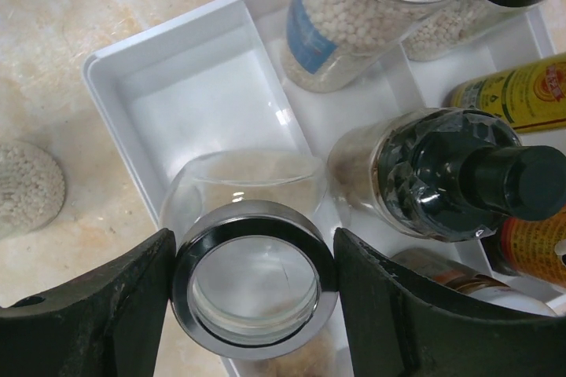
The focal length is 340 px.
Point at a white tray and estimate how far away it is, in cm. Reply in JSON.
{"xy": [182, 82], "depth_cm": 23.6}
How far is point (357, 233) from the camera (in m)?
0.253
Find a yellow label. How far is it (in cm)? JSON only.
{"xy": [532, 94], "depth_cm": 17.2}
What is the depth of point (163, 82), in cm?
23.5
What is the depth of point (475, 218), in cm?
13.8
